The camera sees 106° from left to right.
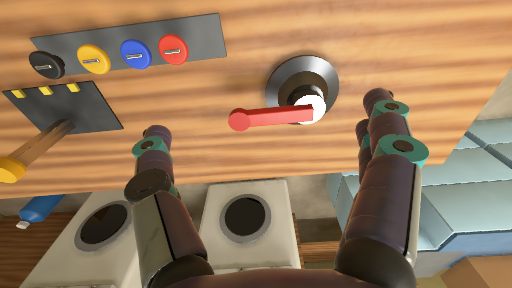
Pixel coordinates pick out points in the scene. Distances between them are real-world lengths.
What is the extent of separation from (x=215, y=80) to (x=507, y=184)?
1.554 metres

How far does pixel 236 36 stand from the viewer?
0.348 metres

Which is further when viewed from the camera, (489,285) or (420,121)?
(489,285)

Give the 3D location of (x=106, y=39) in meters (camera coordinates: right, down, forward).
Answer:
(-0.264, -0.185, 0.345)

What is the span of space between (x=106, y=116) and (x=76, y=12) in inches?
7.94

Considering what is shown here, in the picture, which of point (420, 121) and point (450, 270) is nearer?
point (420, 121)

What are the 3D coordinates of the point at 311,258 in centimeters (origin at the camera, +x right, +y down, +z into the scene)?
(58.6, 120.9, 205.9)

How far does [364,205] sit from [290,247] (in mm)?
1430

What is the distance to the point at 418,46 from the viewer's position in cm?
36.2

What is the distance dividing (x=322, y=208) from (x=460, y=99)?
1.862 m

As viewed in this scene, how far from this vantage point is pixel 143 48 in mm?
295

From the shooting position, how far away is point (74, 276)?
1.220 m

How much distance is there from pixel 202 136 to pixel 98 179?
1.238 ft

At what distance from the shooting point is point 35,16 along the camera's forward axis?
1.071 ft

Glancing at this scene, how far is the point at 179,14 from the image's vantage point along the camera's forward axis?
1.072ft

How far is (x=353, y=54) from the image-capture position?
0.369 metres

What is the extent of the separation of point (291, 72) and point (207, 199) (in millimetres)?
1521

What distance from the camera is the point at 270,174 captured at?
0.582 m

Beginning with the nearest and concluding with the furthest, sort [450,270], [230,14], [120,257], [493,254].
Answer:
[230,14], [493,254], [450,270], [120,257]

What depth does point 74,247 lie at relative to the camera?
1.368m

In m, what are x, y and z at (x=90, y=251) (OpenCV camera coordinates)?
(-1.121, 0.728, 1.321)

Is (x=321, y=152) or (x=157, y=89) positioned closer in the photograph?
(x=157, y=89)

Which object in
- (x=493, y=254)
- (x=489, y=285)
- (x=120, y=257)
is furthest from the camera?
(x=120, y=257)
